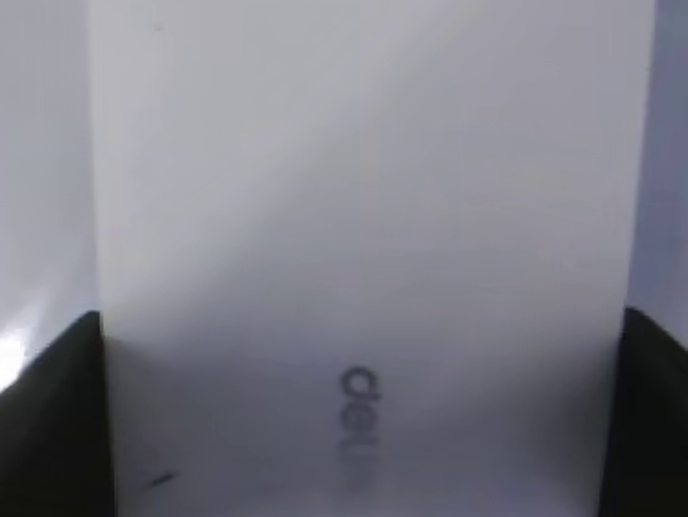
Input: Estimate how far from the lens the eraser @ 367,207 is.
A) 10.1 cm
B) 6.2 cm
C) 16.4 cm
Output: A) 10.1 cm
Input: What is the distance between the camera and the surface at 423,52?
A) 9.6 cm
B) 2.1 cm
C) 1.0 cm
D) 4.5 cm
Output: A) 9.6 cm
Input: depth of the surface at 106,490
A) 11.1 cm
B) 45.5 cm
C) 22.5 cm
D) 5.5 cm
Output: A) 11.1 cm
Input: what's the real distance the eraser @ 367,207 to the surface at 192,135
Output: 2.1 cm
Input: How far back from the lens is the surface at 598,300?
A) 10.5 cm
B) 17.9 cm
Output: A) 10.5 cm
